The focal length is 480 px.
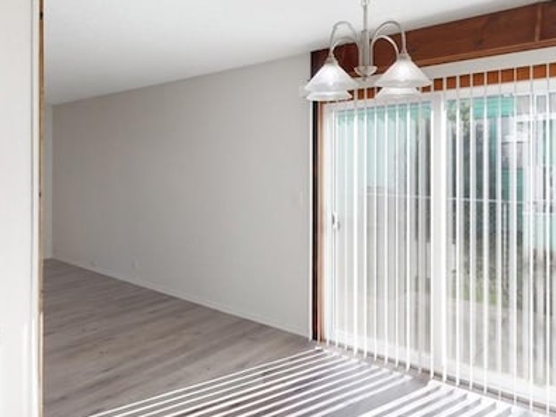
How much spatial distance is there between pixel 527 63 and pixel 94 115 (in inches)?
225

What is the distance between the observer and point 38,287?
2.40 meters

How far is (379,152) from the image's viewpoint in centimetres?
361

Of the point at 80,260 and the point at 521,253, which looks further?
the point at 80,260

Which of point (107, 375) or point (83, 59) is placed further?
point (83, 59)

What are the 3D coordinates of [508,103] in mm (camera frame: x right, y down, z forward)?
(1407, -638, 2960)

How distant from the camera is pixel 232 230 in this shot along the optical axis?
16.2 ft

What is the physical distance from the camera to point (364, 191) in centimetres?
374

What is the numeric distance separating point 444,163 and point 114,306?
12.2ft

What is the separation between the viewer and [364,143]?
3712 millimetres

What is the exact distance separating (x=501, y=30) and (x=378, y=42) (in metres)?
0.90

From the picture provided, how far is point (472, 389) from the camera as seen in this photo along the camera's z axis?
316 centimetres

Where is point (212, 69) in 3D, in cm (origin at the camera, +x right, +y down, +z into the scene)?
(-65, -138, 486)

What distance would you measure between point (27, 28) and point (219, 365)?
8.34 feet

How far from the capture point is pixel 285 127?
14.3ft

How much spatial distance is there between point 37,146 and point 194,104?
3048mm

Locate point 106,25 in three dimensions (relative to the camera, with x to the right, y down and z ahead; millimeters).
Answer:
(-1205, -1273, 3414)

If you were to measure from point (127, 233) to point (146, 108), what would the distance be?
1.65 m

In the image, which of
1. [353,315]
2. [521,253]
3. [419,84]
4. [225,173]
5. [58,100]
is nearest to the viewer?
[419,84]

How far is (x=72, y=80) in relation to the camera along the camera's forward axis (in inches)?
215

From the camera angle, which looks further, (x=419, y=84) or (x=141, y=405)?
(x=141, y=405)

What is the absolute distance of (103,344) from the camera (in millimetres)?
4002

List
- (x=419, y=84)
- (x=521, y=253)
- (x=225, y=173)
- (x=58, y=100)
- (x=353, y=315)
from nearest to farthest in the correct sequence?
(x=419, y=84), (x=521, y=253), (x=353, y=315), (x=225, y=173), (x=58, y=100)
